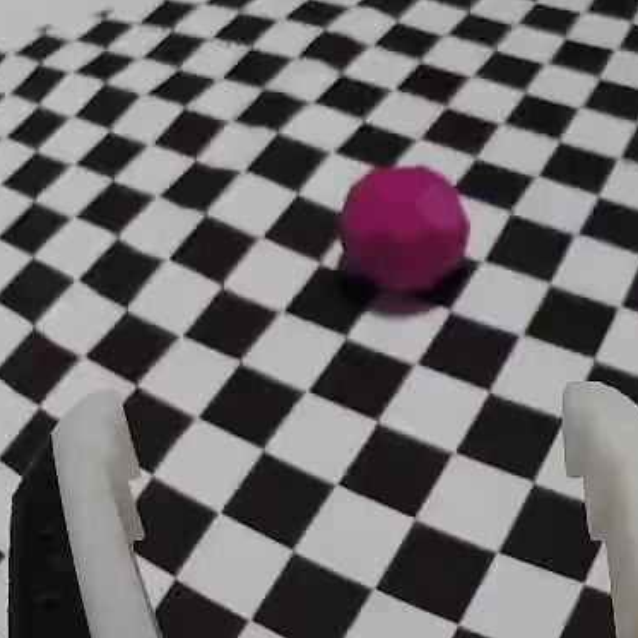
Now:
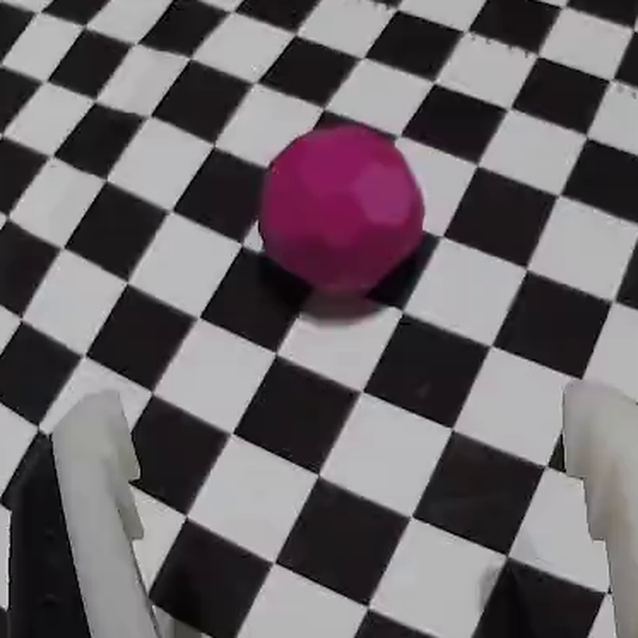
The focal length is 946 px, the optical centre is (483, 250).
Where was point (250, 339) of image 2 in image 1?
[325, 325]
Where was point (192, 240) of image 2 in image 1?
[279, 257]
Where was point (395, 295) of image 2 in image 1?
[445, 298]
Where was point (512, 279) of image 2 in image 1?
[538, 289]
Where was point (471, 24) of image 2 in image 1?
[506, 119]
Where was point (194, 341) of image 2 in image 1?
[277, 328]
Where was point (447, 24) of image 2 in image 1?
[486, 119]
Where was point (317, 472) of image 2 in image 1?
[377, 421]
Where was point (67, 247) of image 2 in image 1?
[170, 259]
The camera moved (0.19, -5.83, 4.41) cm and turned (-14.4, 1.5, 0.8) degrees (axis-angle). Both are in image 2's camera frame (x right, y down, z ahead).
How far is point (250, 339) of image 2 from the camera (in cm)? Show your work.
Same point in image 1: (325, 325)
Lens distortion: too large to triangulate
Depth by eye ~ 19.2 cm
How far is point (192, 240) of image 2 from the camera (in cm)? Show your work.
Same point in image 1: (279, 257)
Lens distortion: too large to triangulate
Depth by eye ~ 20.3 cm
